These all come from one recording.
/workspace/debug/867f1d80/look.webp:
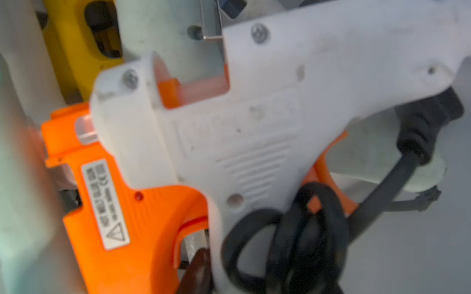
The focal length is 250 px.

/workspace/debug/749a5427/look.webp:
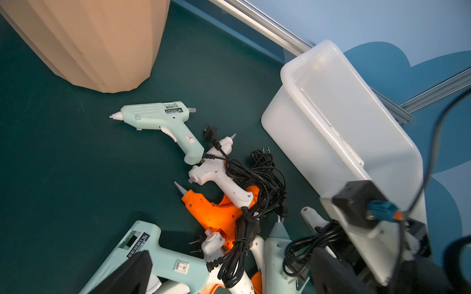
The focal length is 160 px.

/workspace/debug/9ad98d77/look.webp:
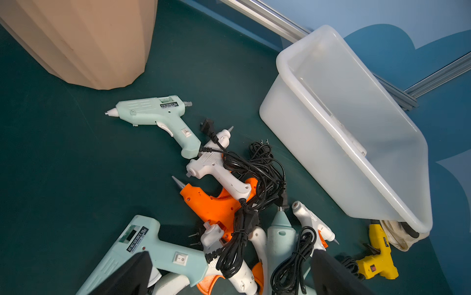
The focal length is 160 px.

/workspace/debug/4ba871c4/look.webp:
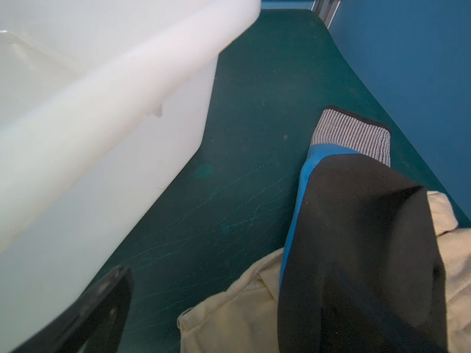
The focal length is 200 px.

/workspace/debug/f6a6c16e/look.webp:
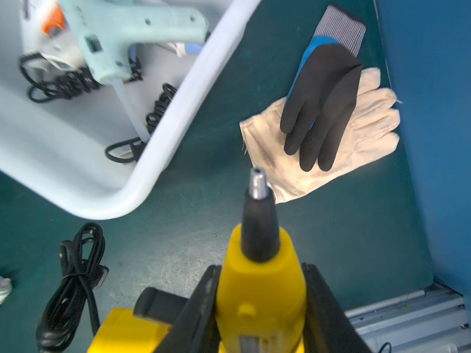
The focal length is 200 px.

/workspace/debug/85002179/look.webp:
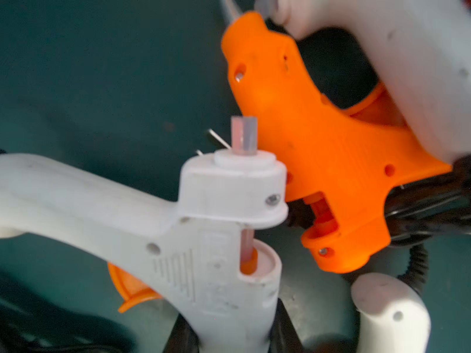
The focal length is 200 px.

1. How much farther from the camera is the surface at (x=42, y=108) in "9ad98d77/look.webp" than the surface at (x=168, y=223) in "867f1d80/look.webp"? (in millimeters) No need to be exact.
123 mm
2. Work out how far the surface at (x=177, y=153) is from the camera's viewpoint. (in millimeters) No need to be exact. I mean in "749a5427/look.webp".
268 mm
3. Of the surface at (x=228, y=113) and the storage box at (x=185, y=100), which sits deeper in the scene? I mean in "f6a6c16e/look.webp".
the surface at (x=228, y=113)
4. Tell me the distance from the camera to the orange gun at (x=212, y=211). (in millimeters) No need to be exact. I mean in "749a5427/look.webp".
237 mm
